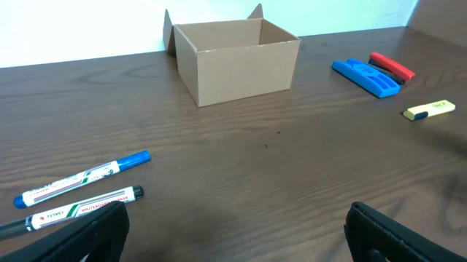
For the fingers to line up with the container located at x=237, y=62, the hand should shift 3 mm right.
To be level with the container, the gripper must still advance 317 mm.
